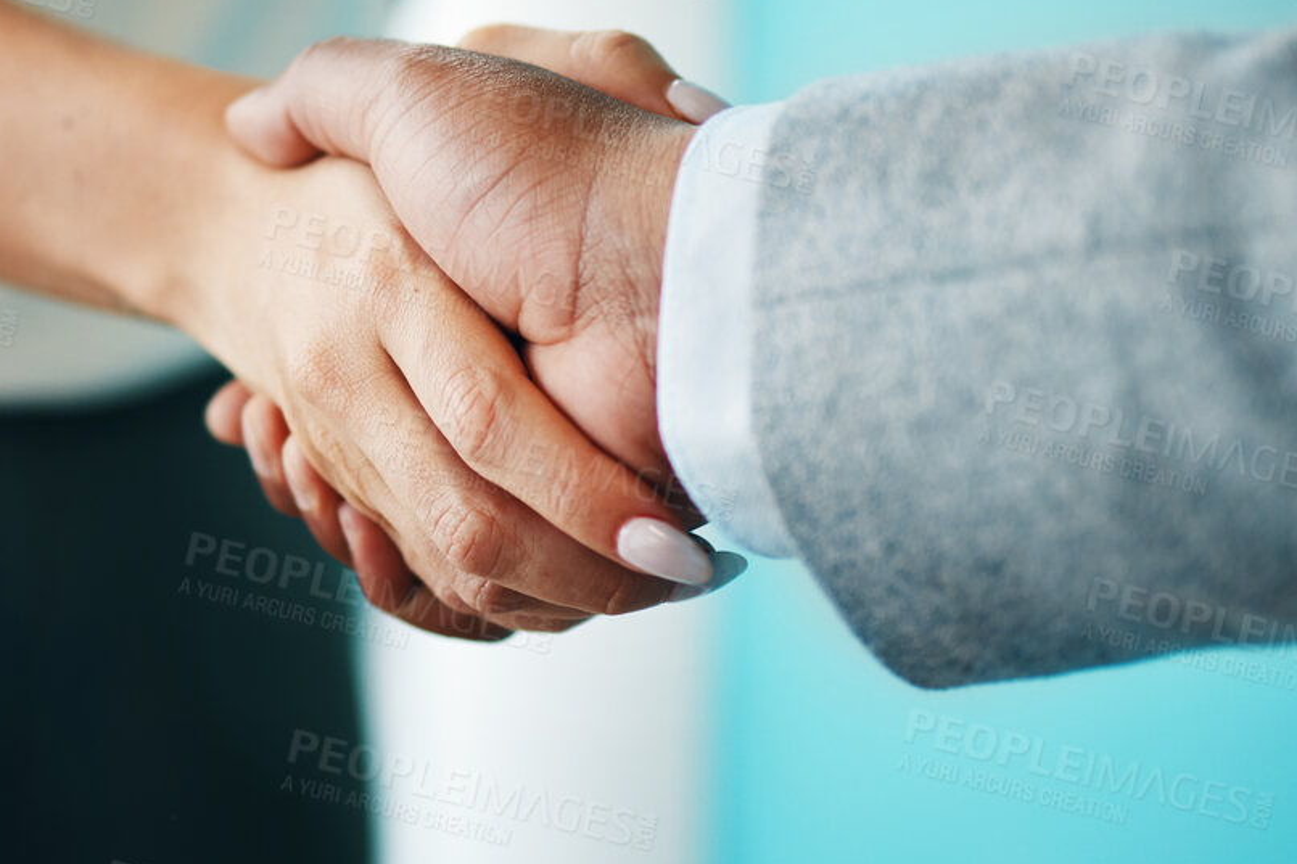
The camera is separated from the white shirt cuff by 39.3 cm.
